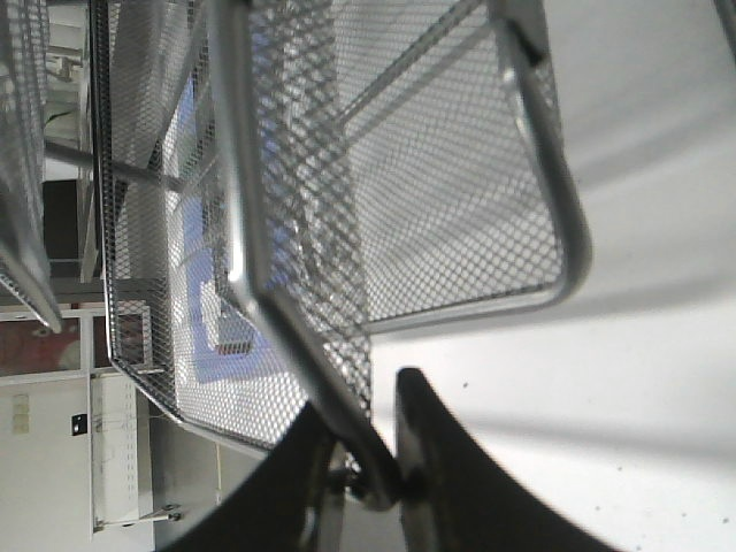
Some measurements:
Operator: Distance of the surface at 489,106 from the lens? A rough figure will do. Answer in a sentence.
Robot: The camera is separated from the surface at 489,106 by 21 centimetres.
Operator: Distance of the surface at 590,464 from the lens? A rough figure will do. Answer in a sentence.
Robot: The camera is separated from the surface at 590,464 by 18 centimetres.
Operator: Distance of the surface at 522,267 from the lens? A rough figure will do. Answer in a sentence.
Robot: The camera is separated from the surface at 522,267 by 20 centimetres.
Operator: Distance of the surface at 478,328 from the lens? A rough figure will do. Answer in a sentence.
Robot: The camera is separated from the surface at 478,328 by 22 centimetres.
